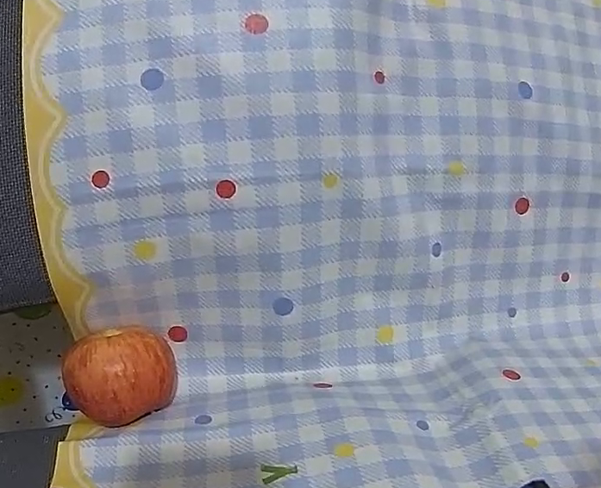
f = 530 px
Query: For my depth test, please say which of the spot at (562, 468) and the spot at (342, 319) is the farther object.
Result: spot at (342, 319)
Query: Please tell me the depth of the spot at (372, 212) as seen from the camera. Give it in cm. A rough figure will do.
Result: 38
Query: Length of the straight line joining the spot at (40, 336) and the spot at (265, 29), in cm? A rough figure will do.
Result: 38
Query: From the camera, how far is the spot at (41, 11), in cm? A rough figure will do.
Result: 31
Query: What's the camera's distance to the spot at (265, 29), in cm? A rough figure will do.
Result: 34
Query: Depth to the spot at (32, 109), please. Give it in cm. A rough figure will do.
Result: 31
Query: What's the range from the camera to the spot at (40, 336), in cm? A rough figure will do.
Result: 51
